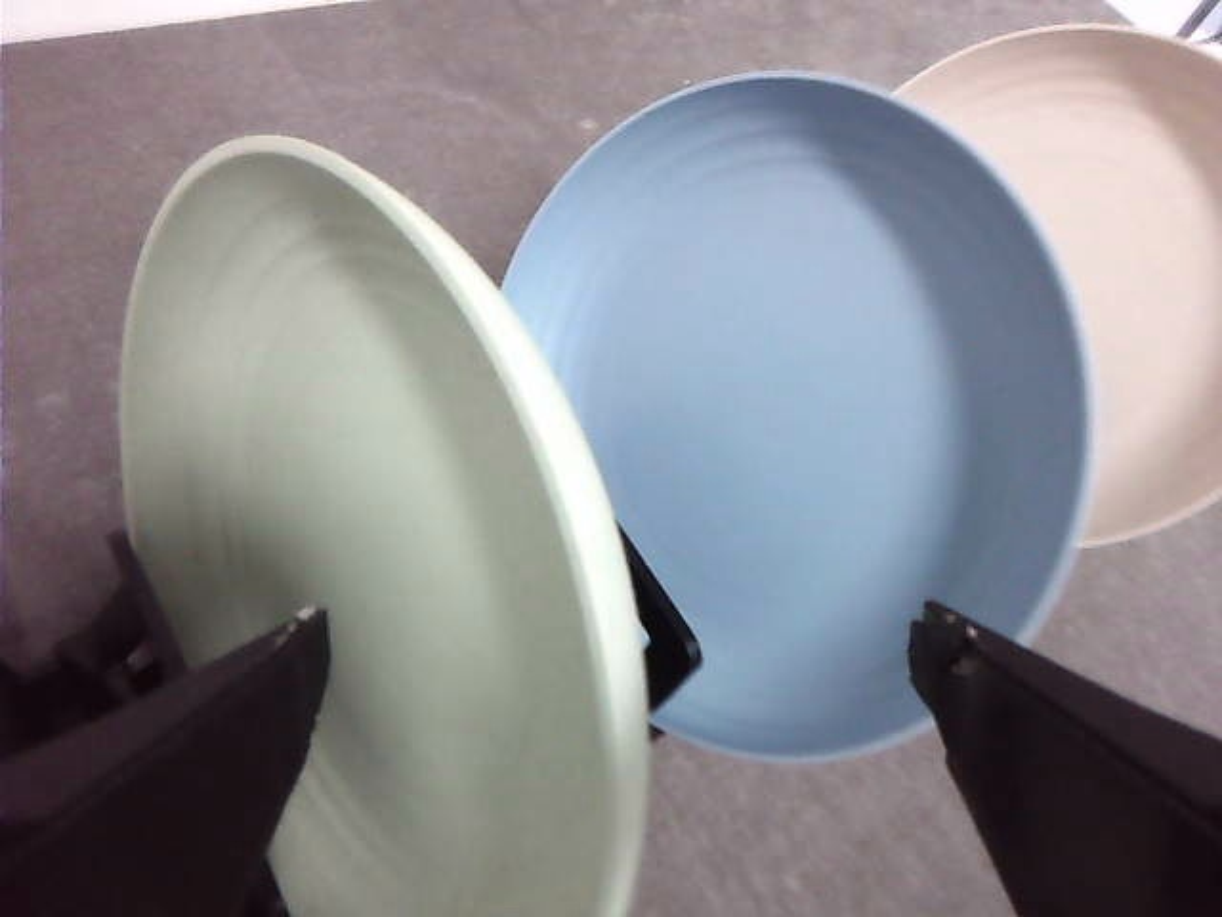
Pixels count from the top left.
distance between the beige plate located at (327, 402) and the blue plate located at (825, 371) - 142mm
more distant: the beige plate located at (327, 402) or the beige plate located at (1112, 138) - the beige plate located at (1112, 138)
